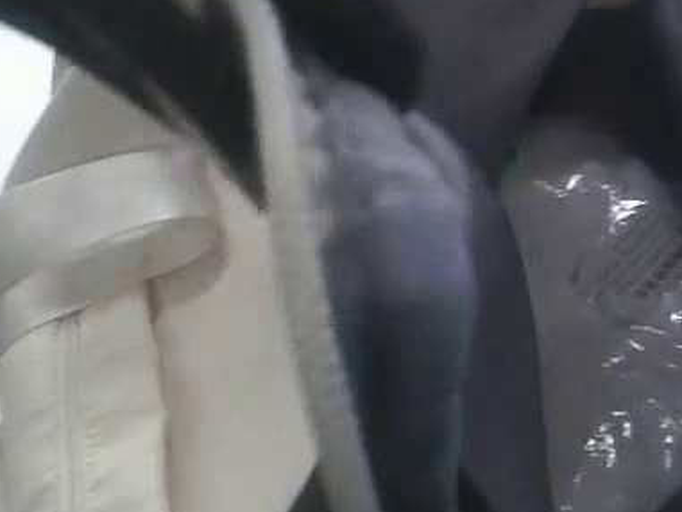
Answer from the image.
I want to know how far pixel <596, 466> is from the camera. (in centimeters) Close to 32.2 cm.
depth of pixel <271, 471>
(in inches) The camera is 11.8 in from pixel <271, 471>.
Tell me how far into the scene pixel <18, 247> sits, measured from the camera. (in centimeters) Depth: 35.4 cm.
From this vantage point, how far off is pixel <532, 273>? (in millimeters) Pixel <532, 273> sits about 372 mm away.
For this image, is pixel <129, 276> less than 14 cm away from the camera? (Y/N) N
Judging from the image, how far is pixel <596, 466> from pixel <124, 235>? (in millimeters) Just about 197 mm.
